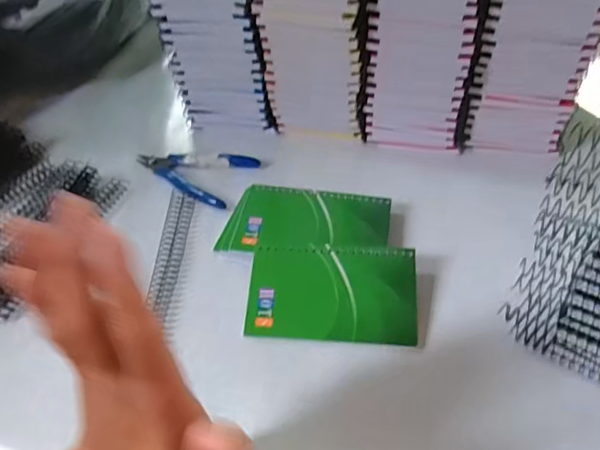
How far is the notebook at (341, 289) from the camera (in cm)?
40.2
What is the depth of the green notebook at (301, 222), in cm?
45.0
